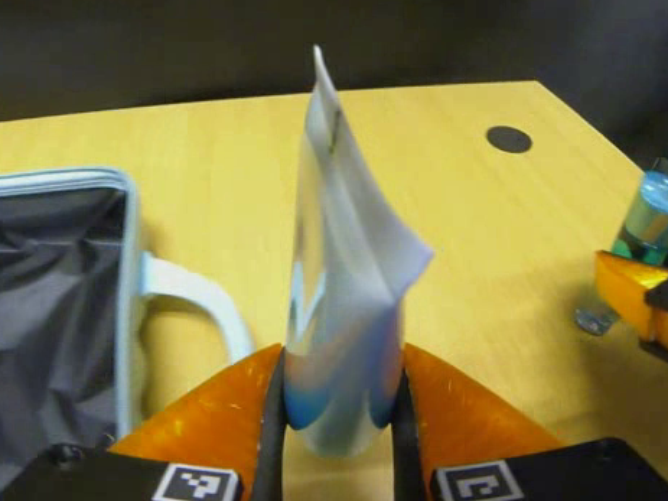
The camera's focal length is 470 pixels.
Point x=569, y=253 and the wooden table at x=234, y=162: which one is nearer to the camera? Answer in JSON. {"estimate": "point x=569, y=253"}
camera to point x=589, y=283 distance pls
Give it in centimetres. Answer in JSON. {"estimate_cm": 33.3}
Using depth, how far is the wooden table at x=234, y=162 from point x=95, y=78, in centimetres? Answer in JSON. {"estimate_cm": 21.3}
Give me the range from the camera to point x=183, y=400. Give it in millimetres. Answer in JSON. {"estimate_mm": 112}
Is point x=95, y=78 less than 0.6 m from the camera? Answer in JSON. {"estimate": true}
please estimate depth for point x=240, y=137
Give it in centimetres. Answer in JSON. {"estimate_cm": 45.6}
